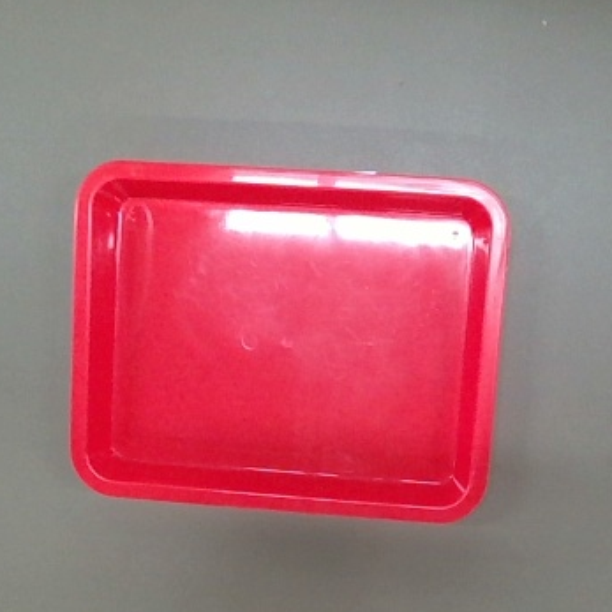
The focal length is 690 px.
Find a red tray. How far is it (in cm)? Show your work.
Position in the image: (290, 339)
Edge pixels: (72, 326), (498, 354)
Size in the image = sqrt((498 - 72)**2 + (354 - 326)**2) = 427 px
Real size ~ 33.1 cm
Depth = focal length * real size / size in the image = 690 * 33.1 / 427 = 53.5 cm
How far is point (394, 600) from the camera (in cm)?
58.4
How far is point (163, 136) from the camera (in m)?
0.538
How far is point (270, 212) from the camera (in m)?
0.542
